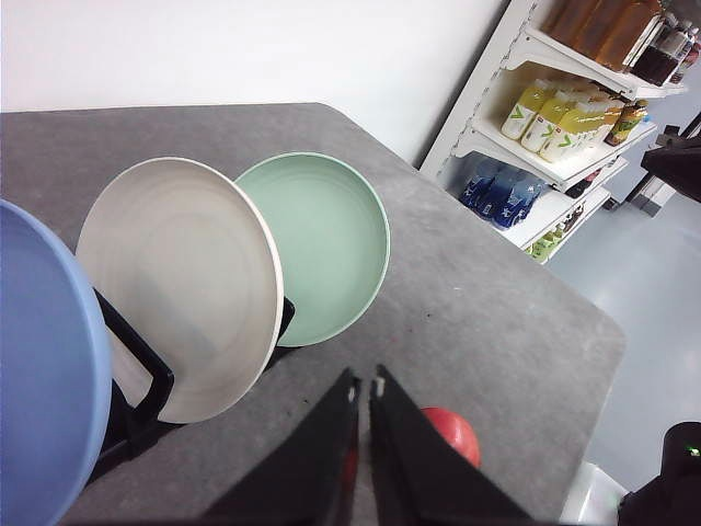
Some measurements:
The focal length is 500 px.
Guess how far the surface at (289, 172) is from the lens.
It's about 54.4 centimeters away.
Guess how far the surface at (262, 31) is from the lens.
It's about 87.0 centimeters away.
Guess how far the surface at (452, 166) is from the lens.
It's about 180.4 centimeters away.
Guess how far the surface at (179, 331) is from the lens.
It's about 41.7 centimeters away.
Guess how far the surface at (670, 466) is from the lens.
It's about 51.2 centimeters away.
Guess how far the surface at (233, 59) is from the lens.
It's about 86.5 centimeters away.
